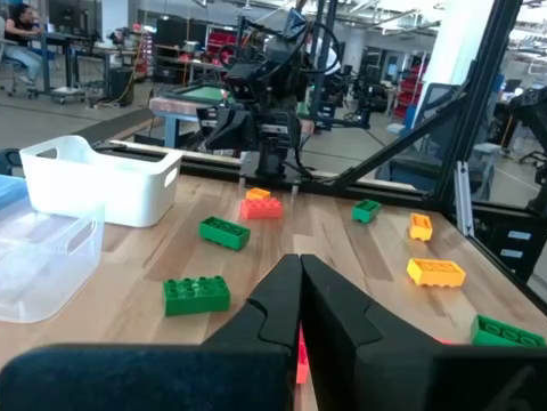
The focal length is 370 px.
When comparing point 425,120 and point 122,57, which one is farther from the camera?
point 122,57

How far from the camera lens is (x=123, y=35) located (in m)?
4.34

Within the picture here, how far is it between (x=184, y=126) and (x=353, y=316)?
2.22 meters

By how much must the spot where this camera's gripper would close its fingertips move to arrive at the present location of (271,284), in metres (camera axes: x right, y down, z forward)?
(-0.010, -0.002, -0.027)

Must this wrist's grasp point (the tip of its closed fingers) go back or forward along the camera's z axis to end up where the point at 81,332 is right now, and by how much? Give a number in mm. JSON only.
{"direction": "forward", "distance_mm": 207}

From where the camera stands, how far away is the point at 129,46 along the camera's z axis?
14.477 feet

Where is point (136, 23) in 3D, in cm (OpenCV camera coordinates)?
(-161.2, -213.3, 431.4)

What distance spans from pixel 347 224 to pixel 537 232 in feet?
1.38

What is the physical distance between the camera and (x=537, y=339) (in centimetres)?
36.4

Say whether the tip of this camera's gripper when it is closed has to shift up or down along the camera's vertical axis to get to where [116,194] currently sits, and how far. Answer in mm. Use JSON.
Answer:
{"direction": "up", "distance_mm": 34}

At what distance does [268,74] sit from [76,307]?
1.454 ft

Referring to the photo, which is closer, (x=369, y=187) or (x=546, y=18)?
(x=369, y=187)

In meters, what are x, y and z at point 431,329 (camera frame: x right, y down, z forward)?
(0.169, 0.133, 0.393)

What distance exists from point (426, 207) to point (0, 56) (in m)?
5.32

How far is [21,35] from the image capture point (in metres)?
4.24

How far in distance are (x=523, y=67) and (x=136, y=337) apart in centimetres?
452.5

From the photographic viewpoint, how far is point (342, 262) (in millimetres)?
503

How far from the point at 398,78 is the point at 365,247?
403.2 cm

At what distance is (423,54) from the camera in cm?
397.7

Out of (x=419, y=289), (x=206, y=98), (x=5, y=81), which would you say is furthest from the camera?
(x=5, y=81)

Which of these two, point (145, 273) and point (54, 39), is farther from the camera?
point (54, 39)

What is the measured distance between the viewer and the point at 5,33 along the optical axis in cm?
420.3

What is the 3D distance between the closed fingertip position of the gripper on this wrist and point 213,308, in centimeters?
28.2

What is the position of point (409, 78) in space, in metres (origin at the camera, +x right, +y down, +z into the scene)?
(1.500, -1.399, 4.071)

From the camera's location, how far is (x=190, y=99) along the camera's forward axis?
1.79 meters

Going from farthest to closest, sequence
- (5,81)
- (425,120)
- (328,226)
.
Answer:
(5,81), (425,120), (328,226)

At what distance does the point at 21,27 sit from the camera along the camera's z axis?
4202 millimetres
